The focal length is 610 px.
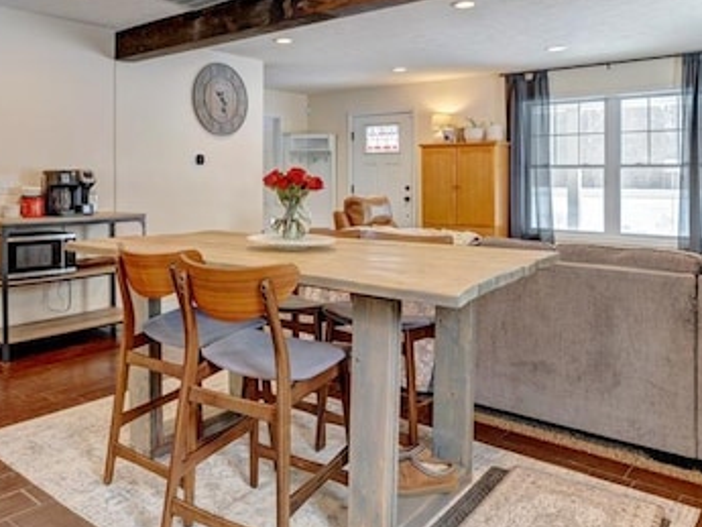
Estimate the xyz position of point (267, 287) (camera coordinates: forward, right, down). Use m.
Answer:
(1.83, -0.25, 0.07)

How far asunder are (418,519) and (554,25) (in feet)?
13.9

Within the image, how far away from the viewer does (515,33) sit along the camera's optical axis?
5.38m

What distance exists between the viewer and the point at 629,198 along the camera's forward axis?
23.6 feet

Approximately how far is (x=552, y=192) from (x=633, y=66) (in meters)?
1.60

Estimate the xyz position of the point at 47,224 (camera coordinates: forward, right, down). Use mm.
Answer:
(4125, -2164, -272)

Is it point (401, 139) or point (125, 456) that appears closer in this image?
point (125, 456)

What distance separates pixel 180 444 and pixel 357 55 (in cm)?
492

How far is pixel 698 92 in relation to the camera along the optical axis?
6.48m

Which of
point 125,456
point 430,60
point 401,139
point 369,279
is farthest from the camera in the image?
point 401,139

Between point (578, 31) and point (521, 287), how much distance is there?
3315mm

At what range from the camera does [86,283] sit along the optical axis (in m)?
4.82

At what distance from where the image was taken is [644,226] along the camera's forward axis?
7.15 metres

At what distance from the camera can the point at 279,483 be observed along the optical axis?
1.88 meters

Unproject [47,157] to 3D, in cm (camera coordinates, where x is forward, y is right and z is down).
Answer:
(441, -235, -81)

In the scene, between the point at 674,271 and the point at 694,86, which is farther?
the point at 694,86

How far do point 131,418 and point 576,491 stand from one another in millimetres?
1755

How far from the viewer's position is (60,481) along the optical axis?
2.48 metres

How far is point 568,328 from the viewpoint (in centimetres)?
303

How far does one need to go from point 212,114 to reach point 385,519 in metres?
4.49

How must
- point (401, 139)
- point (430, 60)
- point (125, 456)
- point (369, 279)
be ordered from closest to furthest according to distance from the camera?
point (369, 279) < point (125, 456) < point (430, 60) < point (401, 139)

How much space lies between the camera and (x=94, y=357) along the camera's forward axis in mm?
4210
